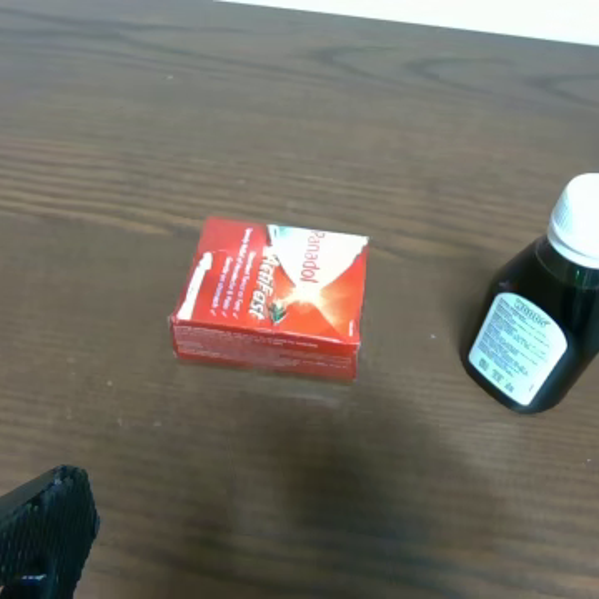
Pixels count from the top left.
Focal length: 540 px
**Question:** Toward which side of the picture must the red box @ (268, 315) be pushed to come into line with the gripper?
**Answer:** right

**Question:** Does moving the gripper forward 20 cm result in the fingertips passing the red box @ (268, 315)?
**Answer:** yes

